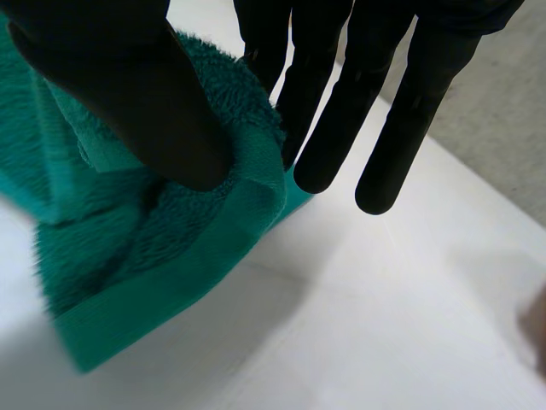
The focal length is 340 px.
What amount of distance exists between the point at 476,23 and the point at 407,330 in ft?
0.592

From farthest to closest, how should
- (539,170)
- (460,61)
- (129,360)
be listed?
(539,170) → (129,360) → (460,61)

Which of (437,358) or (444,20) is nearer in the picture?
(444,20)

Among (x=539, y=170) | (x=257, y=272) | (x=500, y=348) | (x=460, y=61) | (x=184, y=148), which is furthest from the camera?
(x=539, y=170)

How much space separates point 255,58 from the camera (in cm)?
12.8

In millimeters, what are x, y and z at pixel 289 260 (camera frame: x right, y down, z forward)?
(12, 36, 205)

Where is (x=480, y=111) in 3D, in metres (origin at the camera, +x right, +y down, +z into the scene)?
(0.350, -0.151, 0.554)

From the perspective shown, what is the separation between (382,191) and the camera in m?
0.118

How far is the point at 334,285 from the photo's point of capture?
0.684 feet

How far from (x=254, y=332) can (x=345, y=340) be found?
55 millimetres

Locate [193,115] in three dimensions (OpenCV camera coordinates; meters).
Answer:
(-0.016, -0.018, 0.072)

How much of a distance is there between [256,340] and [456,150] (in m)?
0.572

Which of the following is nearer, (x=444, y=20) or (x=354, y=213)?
(x=444, y=20)

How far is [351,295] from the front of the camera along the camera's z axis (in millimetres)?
209

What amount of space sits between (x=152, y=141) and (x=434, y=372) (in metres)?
0.212

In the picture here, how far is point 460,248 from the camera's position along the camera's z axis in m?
0.326

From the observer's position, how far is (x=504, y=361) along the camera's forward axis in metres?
0.238

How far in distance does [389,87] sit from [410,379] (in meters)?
0.529

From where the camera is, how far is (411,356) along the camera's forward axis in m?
0.199

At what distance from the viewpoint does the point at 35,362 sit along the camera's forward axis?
12.1 centimetres

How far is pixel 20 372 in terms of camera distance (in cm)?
11.7

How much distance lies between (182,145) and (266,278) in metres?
0.126

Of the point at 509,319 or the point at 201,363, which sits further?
the point at 509,319
